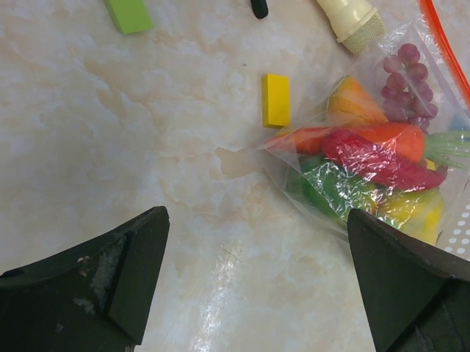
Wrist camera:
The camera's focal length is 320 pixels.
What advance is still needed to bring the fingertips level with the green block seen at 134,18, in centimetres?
Measured along the approach axis, the fingertips are short of the green block seen at 134,18 by 17.5cm.

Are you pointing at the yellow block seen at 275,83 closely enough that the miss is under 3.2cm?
no

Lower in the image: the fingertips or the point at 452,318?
The point at 452,318 is lower in the image.

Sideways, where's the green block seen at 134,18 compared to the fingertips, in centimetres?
The lateral offset of the green block seen at 134,18 from the gripper fingertips is 9.6cm left.

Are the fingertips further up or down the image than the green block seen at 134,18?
The fingertips are further down in the image.

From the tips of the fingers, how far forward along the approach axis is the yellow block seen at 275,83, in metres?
Only counting the approach direction, the yellow block seen at 275,83 is forward of the fingertip plane by 0.186m.

